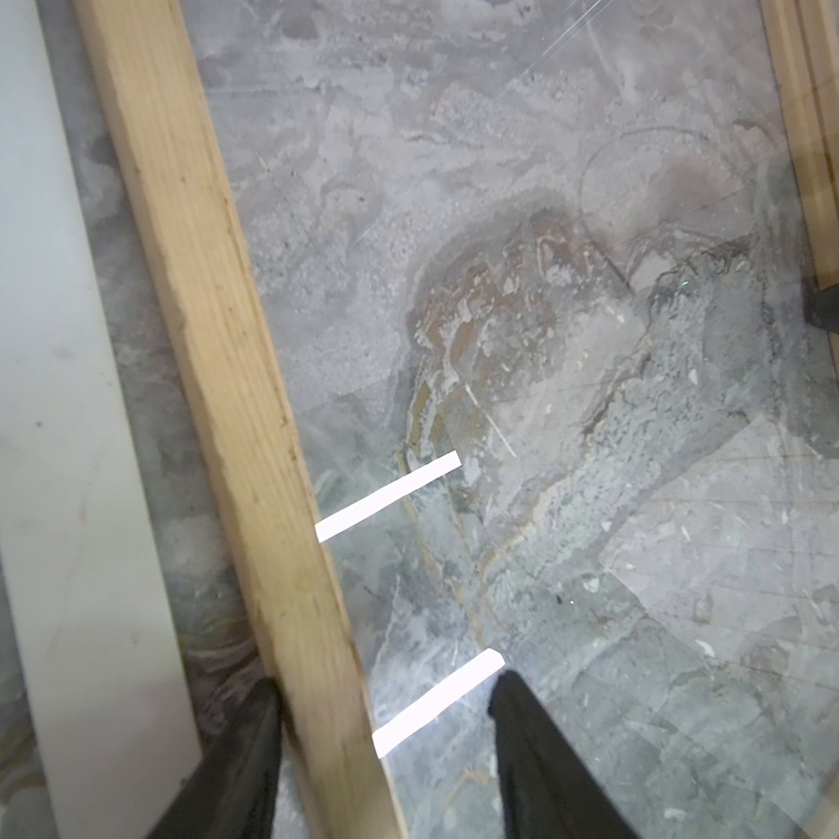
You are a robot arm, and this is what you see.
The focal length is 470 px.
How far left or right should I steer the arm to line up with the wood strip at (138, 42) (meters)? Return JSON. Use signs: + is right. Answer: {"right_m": -0.048}
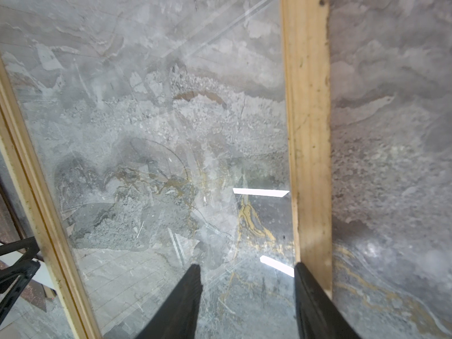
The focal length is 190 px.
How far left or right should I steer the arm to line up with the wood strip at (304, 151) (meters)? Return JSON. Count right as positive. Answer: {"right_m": 0.027}
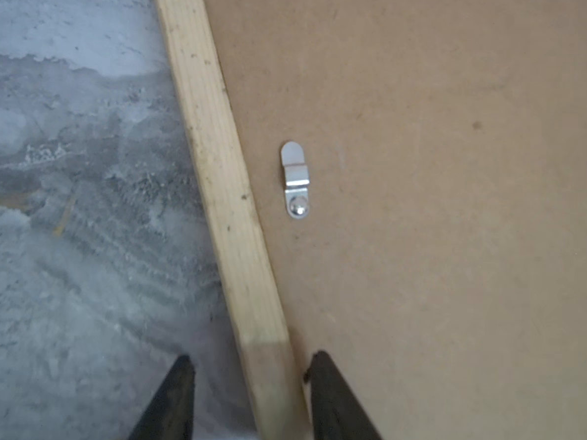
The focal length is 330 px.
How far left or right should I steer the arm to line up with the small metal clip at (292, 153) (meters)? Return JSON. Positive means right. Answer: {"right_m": 0.015}
